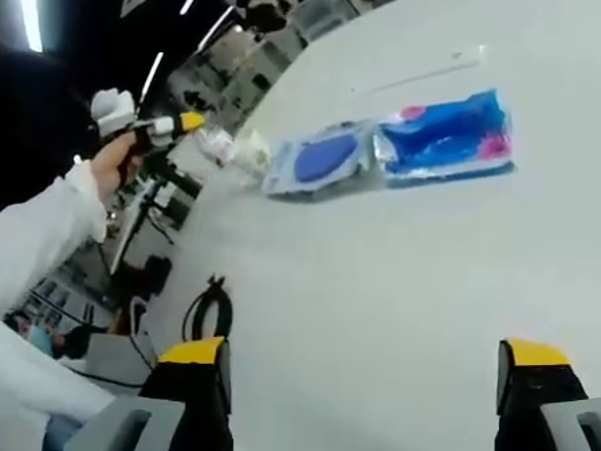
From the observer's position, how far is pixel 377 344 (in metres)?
0.197

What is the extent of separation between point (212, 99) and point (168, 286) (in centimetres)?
509.7

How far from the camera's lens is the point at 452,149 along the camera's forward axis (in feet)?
0.744

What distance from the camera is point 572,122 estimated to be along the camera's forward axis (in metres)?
0.147

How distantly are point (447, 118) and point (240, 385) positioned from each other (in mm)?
352

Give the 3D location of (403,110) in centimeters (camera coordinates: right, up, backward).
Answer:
(11.7, 13.7, -29.9)

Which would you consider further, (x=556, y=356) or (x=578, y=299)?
(x=578, y=299)

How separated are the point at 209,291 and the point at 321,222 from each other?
0.215 metres

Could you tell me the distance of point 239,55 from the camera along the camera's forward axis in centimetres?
453.2

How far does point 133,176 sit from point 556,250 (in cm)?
54.8

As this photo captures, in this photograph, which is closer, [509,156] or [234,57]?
[509,156]

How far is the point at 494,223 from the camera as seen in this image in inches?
6.85

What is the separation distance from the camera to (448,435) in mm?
123

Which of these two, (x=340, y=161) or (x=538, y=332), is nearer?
(x=538, y=332)

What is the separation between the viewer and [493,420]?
0.109 m

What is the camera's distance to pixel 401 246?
0.227 metres

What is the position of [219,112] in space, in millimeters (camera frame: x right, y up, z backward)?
(-1551, 2014, -4740)
